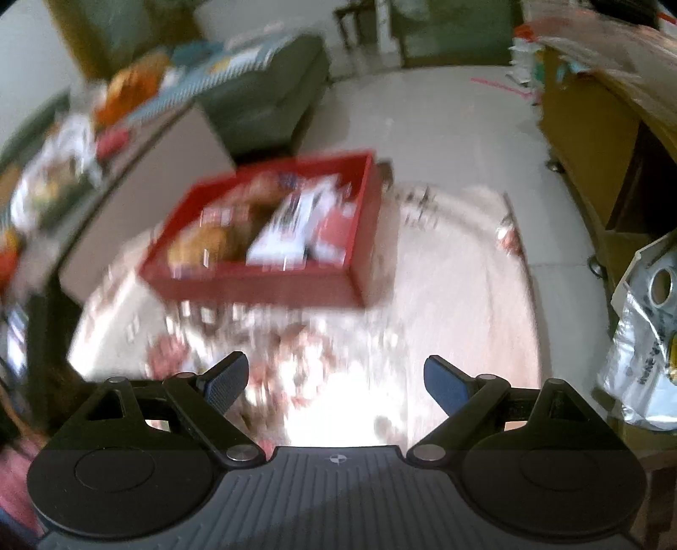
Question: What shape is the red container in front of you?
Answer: The red container is a rectangular open-topped box.

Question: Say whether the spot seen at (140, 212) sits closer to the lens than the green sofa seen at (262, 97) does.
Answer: Yes.

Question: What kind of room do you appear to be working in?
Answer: It looks like a living room with a sofa and a tiled floor.

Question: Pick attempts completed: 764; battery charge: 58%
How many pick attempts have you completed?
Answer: I have completed 764 pick attempts.

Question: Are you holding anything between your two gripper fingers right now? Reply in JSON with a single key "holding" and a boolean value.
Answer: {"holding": false}

